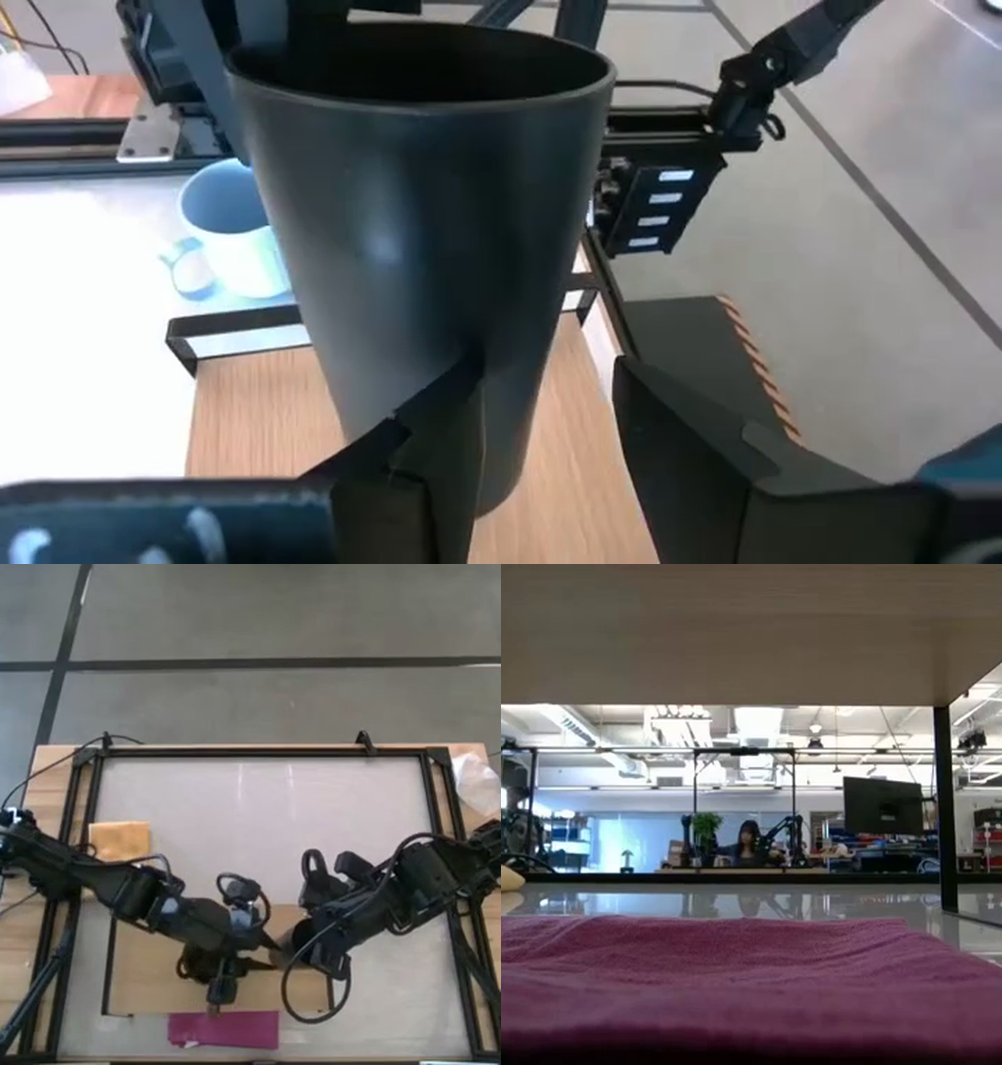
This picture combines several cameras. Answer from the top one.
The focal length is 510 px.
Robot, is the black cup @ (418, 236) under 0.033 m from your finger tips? nope
